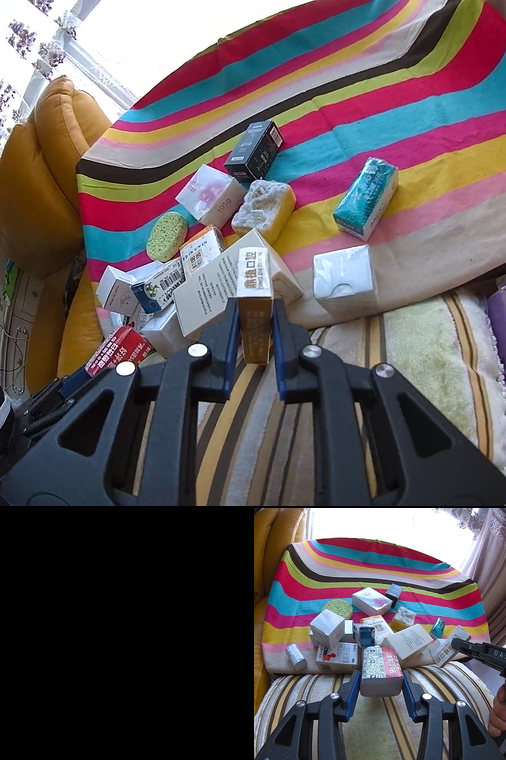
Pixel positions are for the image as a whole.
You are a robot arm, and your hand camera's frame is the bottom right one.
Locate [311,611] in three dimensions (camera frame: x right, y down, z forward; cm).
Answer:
(-18.1, -6.2, 27.4)

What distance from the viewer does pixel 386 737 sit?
83mm

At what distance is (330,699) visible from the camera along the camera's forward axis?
6.9 centimetres

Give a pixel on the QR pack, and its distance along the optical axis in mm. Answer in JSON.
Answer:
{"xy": [381, 672], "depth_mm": 106}

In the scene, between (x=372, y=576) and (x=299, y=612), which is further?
(x=372, y=576)

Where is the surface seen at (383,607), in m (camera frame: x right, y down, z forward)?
(0.008, -0.065, 0.287)

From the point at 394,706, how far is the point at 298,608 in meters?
0.33

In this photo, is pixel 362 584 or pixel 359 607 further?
pixel 362 584

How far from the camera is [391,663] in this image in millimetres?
118

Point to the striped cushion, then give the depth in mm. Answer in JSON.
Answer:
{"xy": [362, 727], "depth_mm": 93}

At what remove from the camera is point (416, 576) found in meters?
0.58

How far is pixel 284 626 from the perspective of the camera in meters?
0.23

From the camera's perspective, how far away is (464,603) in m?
0.47

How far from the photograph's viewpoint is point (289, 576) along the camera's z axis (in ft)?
0.82

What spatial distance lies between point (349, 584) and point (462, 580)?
22.91 inches

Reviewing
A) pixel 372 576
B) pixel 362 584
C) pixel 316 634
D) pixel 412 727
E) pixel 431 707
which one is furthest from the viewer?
pixel 372 576

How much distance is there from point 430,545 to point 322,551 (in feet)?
2.00

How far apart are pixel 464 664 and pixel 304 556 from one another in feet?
2.16

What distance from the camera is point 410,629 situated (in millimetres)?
231
